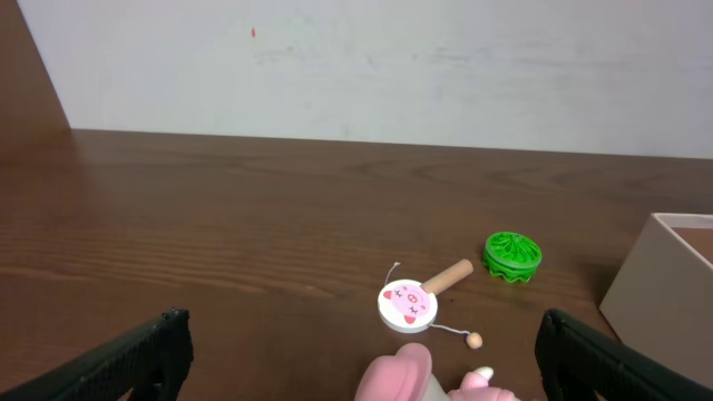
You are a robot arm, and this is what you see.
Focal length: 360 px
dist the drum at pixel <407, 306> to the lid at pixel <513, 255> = 11.7 cm
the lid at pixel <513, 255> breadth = 5.0 cm
